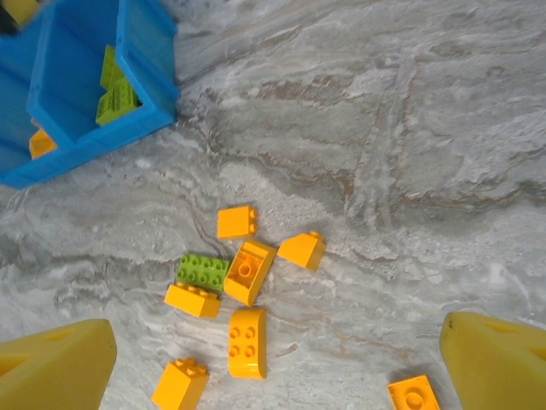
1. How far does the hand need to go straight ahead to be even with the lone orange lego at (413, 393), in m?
roughly 0.098 m
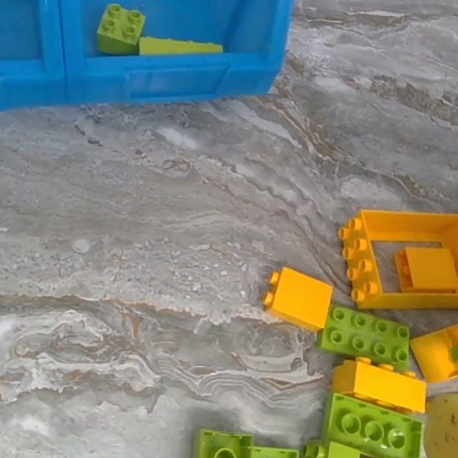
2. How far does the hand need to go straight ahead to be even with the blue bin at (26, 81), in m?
roughly 0.249 m
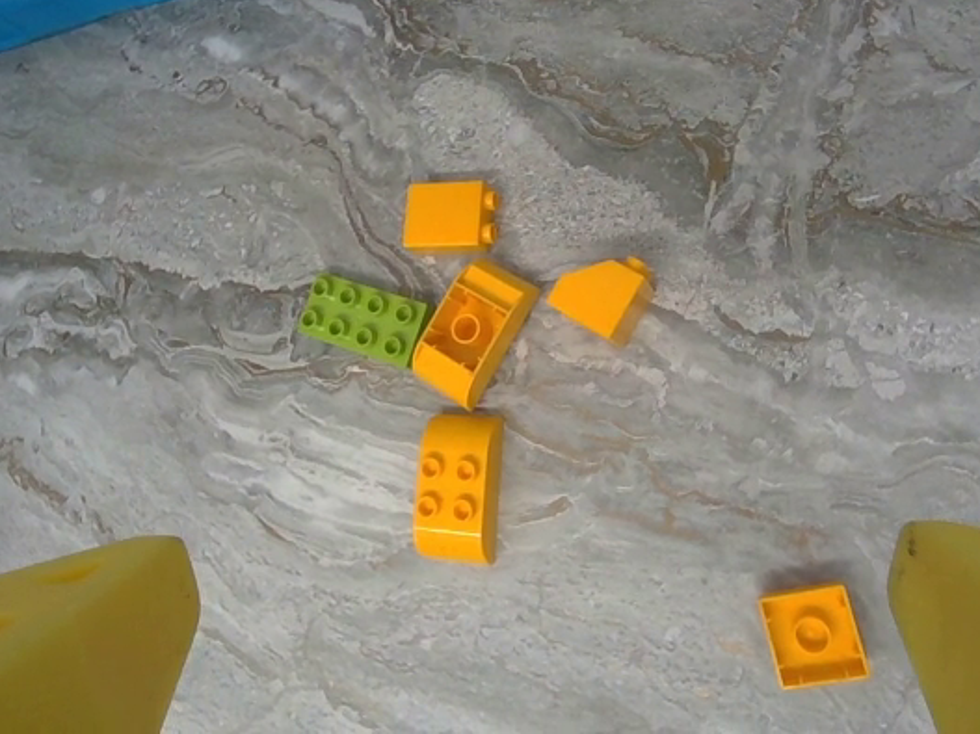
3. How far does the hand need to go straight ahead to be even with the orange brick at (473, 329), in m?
roughly 0.218 m
